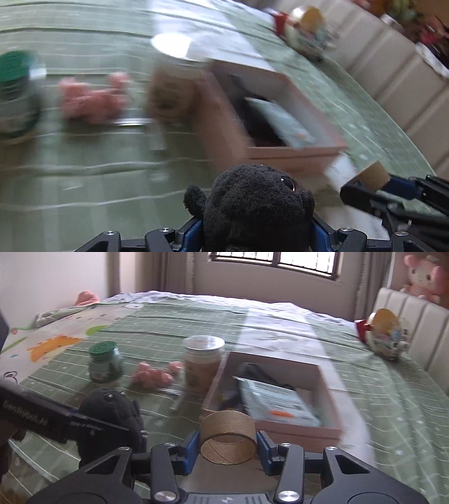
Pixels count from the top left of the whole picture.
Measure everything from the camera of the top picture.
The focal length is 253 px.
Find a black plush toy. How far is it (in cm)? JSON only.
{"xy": [254, 224], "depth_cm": 10.7}
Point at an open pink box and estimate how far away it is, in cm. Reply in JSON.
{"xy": [288, 150], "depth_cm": 28.7}
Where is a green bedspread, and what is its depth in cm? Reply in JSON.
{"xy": [68, 183], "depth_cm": 19.4}
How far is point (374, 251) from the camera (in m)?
0.084
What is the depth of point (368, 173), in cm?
19.0
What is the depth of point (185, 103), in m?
0.316
